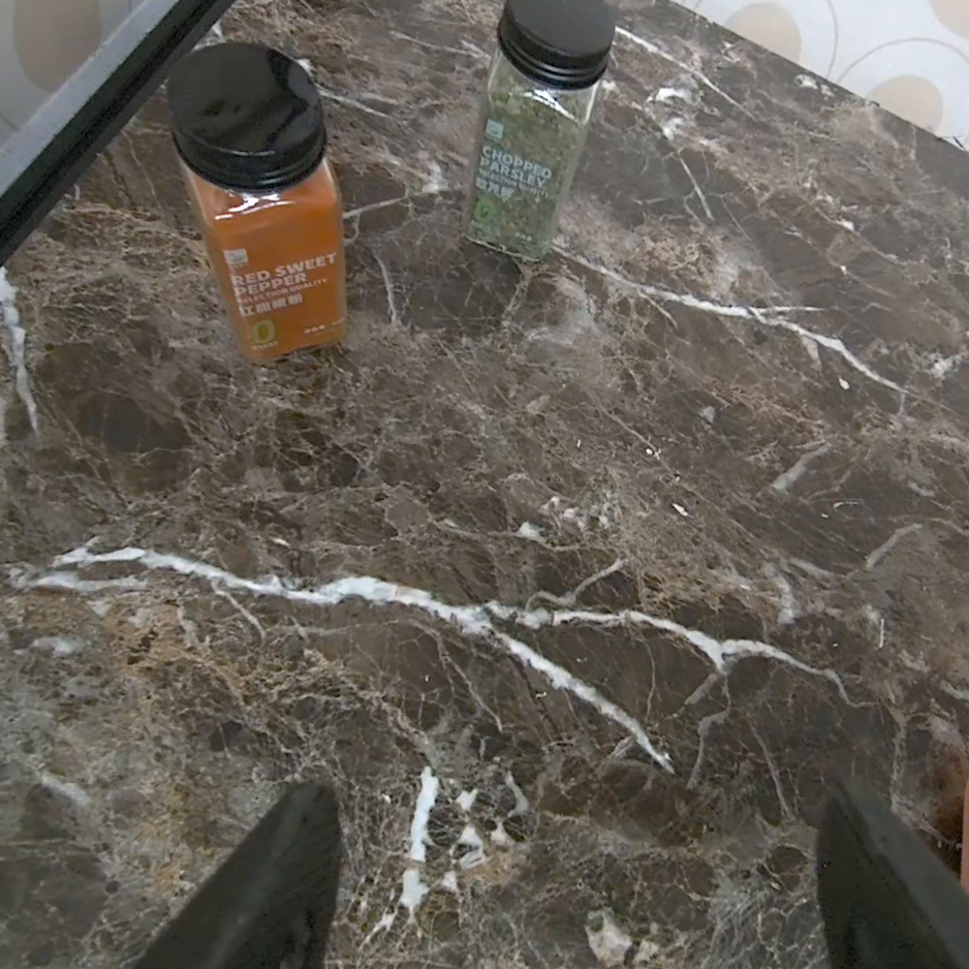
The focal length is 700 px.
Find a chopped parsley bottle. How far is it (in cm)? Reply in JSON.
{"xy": [558, 27], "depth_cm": 25.1}
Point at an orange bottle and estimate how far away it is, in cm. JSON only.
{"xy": [248, 126], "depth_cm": 19.9}
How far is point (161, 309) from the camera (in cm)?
28.1
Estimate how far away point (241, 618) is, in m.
0.244
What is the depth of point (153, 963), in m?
0.065
